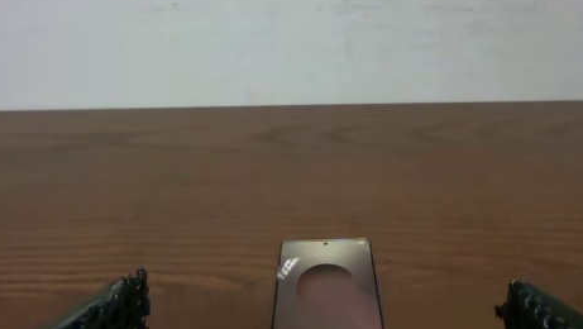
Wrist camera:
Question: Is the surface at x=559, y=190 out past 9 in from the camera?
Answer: Yes

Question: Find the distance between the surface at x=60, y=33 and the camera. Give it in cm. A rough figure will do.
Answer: 58 cm

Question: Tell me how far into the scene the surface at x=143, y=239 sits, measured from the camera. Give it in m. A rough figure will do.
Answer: 0.38 m

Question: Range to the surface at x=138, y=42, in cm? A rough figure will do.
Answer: 59 cm

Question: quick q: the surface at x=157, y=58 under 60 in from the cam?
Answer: Yes

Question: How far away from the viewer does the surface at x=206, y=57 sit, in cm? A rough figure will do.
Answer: 59 cm

